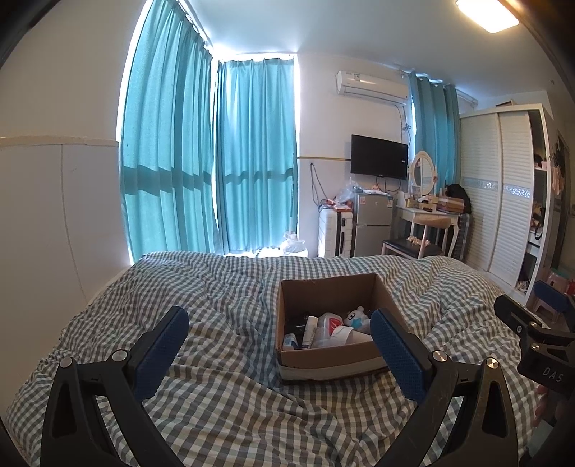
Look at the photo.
Q1. Is the white tube at (309, 331) nearer to the point the photo was taken from than the checked bedspread at (230, 287)?
A1. Yes.

Q2. what depth is pixel (142, 248) at
(Unit: inches) A rough figure will do.
A2. 44 inches.

Q3. How far is the bed stand teal curtains at (208, 154) from where the picture was taken, in inches? A rough figure will do.
A3. 82 inches.

Q4. What's the as-the-crow-flies distance from the bed stand teal curtains at (208, 154) to the small fridge at (372, 222), in inches? A rough figure will do.
A4. 71 inches.

Q5. Find the depth of the red label at (334, 325). (Unit: inches) A rough figure will do.
A5. 15 inches.

Q6. Determine whether the small white-and-blue toy at (355, 316) is located at a distance greater than 20 inches from the camera.
A6. No.

Q7. What distance is the small fridge at (372, 222) from the camera at, in inches? A rough figure will do.
A7. 81 inches.

